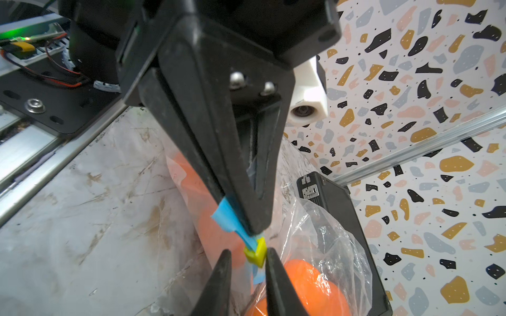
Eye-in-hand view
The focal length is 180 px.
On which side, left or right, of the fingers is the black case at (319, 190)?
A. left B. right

B

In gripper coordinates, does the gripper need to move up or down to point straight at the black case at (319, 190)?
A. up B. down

B

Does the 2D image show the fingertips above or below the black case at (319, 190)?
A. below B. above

A

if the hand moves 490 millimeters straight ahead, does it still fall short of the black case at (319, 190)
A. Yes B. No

B

